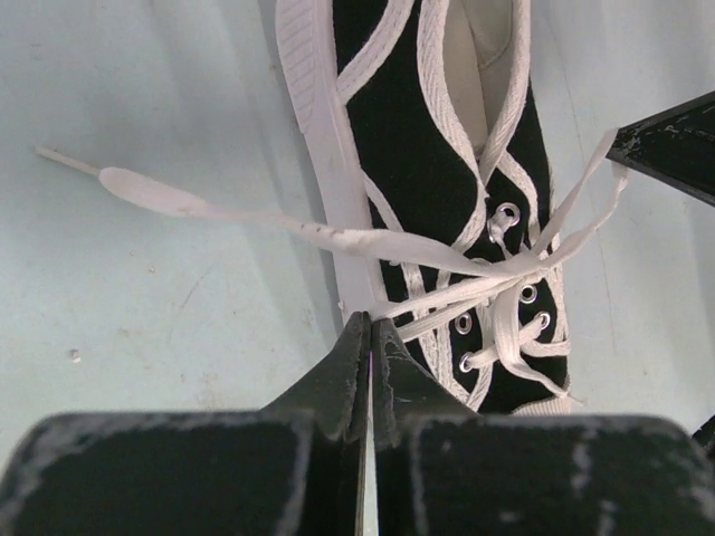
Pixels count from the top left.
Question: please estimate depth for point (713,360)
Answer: Along the camera's viewing axis, point (713,360) is 362 mm out.

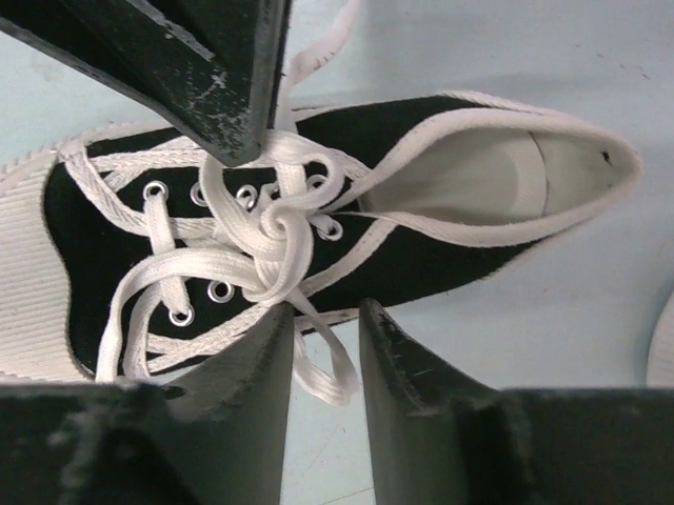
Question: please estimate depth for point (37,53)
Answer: Along the camera's viewing axis, point (37,53) is 175 mm out.

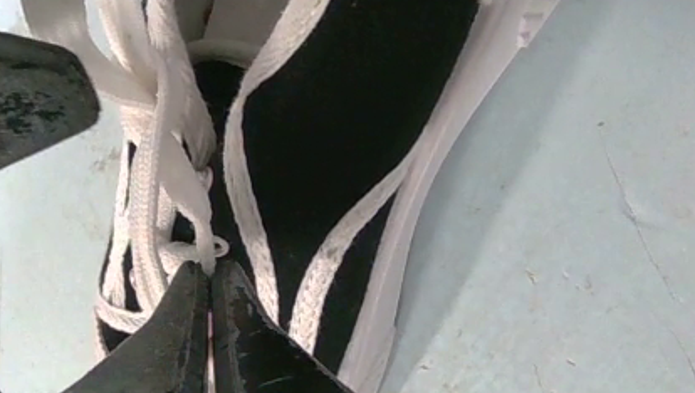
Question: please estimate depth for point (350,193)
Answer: Along the camera's viewing axis, point (350,193) is 148 mm out.

